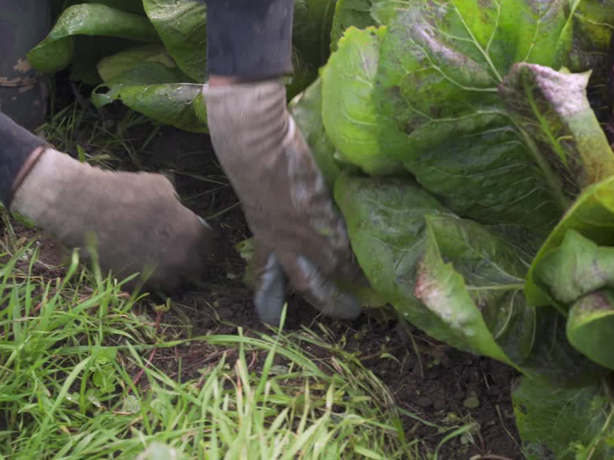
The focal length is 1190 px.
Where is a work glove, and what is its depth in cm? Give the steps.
Location: (282, 200)
Edges: (235, 83), (327, 315)
Size in the image = sqrt((327 - 235)^2 + (315 - 83)^2) = 250 px
Physical size ≈ 22.1 cm
Depth = focal length * physical size / size in the image = 1190 * 22.1 / 250 = 105.2 cm
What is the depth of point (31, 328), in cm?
104.6
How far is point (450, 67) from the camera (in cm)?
93.9
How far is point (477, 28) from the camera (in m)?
0.945
